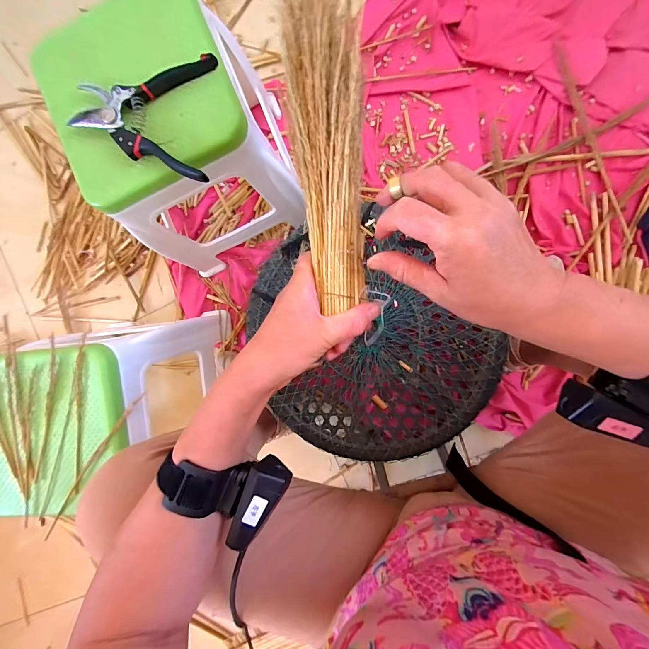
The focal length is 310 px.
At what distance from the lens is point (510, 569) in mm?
238

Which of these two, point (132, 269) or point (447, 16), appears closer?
point (447, 16)

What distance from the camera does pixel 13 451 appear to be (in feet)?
1.469

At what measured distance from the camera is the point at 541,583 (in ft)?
0.698

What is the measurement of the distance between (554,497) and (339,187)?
380mm

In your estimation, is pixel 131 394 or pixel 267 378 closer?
pixel 267 378

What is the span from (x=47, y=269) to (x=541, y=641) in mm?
1072

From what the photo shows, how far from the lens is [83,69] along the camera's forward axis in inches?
15.41

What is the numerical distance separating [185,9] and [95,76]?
0.464 feet

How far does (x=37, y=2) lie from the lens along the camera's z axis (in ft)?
2.513

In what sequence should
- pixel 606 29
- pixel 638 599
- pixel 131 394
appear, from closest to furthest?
pixel 638 599, pixel 131 394, pixel 606 29

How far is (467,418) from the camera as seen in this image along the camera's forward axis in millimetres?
440

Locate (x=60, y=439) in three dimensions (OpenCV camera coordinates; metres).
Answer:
(-0.368, 0.160, 0.439)

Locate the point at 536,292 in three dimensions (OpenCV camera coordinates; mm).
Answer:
(137, -20, 203)

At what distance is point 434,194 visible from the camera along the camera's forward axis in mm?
209

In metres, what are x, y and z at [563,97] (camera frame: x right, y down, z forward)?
(0.455, -0.432, 0.600)

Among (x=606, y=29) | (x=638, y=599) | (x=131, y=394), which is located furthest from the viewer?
(x=606, y=29)

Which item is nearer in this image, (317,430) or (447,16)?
(317,430)

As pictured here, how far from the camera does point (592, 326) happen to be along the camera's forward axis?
19.9cm

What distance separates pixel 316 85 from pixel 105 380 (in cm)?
43.4

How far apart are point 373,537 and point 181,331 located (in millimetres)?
459

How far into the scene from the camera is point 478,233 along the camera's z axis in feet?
0.632

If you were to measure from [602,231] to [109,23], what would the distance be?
0.825m
